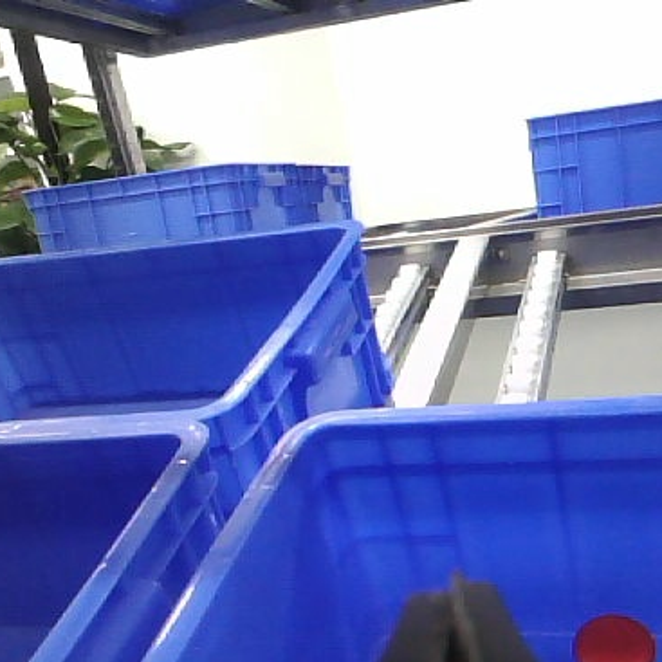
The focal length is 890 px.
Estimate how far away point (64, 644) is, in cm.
37.4
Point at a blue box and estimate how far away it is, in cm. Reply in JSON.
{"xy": [210, 199], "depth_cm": 157.5}
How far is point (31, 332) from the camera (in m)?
0.90
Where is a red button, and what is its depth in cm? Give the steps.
Position in the image: (614, 648)
Edge pixels: (574, 648), (655, 648)
Span in the image = 655 - 574 = 81 px
Physical span ≈ 3.8 cm
Depth = focal length · physical span / span in the image = 890 · 3.8 / 81 = 41.8 cm
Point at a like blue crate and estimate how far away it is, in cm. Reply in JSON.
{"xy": [242, 334], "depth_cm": 85.3}
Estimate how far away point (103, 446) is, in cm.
52.2
